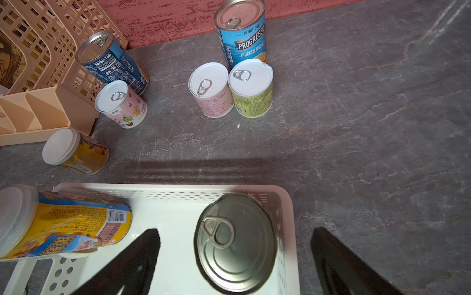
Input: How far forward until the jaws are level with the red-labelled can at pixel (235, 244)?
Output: About 3.0 cm along the axis.
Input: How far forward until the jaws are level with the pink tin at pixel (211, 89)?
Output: About 23.4 cm along the axis.
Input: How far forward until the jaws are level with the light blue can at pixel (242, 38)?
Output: About 24.9 cm along the axis.
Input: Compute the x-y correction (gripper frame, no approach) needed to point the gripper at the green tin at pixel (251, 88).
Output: The in-plane displacement from the gripper axis to the green tin at pixel (251, 88) amounts to 2.9 cm to the right and 4.4 cm up.
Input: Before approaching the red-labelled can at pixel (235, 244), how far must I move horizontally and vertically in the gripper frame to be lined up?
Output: It's 0.2 cm to the right and 5.0 cm down.
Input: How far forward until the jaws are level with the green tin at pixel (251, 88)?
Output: About 21.5 cm along the axis.
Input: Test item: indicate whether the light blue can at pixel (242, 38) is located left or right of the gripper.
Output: Right, judging by the image.
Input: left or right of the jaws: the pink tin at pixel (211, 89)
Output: Pretty sure it's left.
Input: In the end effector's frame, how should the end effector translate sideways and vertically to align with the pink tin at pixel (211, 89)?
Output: Aligning the claw with the pink tin at pixel (211, 89) in the gripper's own frame takes 3.9 cm to the left and 3.9 cm up.
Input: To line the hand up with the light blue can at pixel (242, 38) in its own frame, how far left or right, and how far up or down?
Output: The sideways and vertical offset from the gripper's axis to the light blue can at pixel (242, 38) is 1.4 cm to the right and 11.2 cm up.
